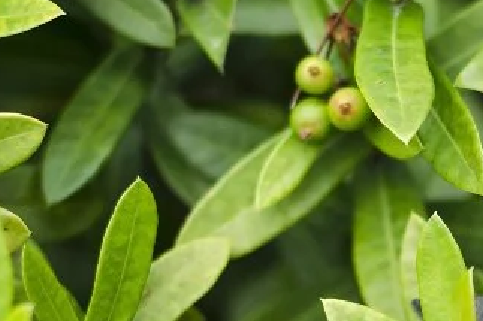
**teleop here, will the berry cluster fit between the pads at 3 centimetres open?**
Yes

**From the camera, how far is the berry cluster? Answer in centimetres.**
Roughly 44.4 centimetres

